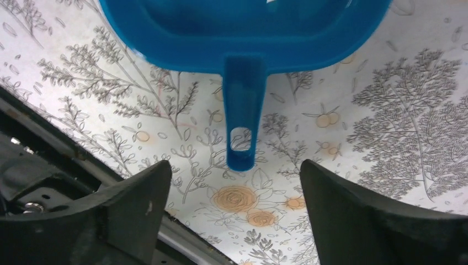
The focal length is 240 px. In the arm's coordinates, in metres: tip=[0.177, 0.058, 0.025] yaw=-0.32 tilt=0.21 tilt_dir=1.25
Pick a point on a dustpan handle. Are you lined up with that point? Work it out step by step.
Dustpan handle: at (241, 127)
Where the gripper would land: (235, 140)
Gap right in the picture ≈ 0.004 m
Gap up in the picture ≈ 0.020 m
Picture right, in the arm's axes = (cos(yaw), sin(yaw)) = (cos(-0.32), sin(-0.32)) = (0.949, -0.315)
Picture up, in the arm's axes = (-sin(yaw), cos(yaw)) = (0.315, 0.949)
Move = gap right · picture right + gap up · picture up = 0.004 · (0.949, -0.315) + 0.020 · (0.315, 0.949) = (0.010, 0.018) m
New position = tip + move = (0.177, 0.058) + (0.010, 0.018) = (0.187, 0.076) m
Distance to move = √(0.010² + 0.018²) = 0.021 m
Lined up (within 0.02 m)? 0.021 ≥ 0.02, so no
